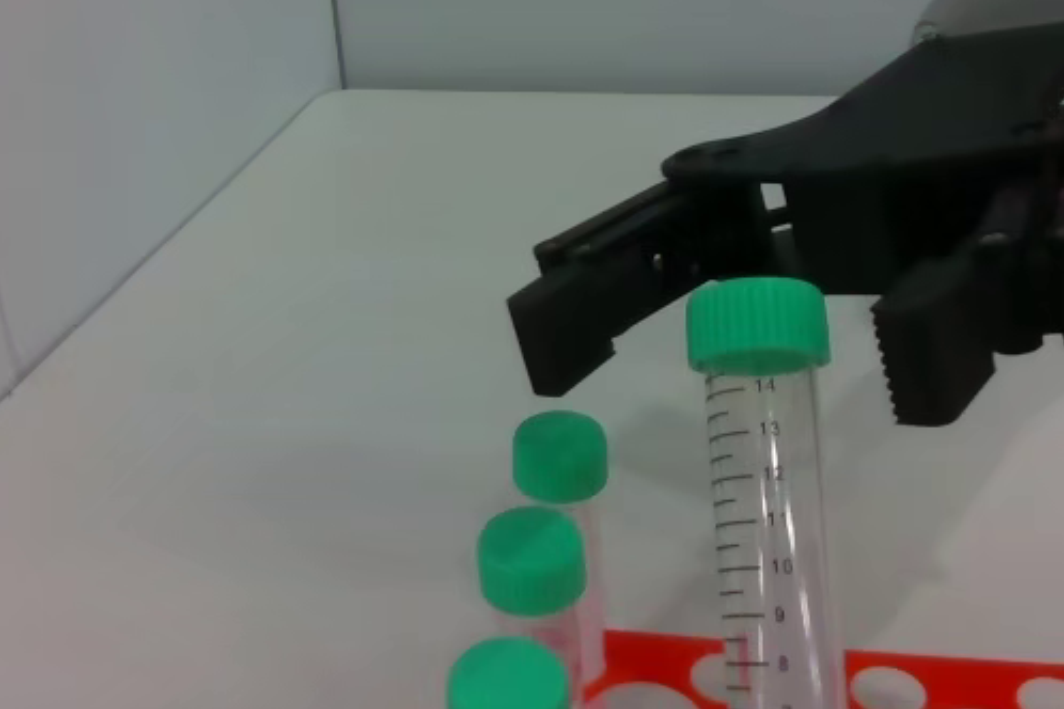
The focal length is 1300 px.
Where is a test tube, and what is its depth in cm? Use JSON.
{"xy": [509, 686], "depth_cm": 21.6}
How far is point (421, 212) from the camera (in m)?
0.66
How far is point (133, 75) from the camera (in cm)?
60.0
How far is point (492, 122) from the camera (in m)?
0.77
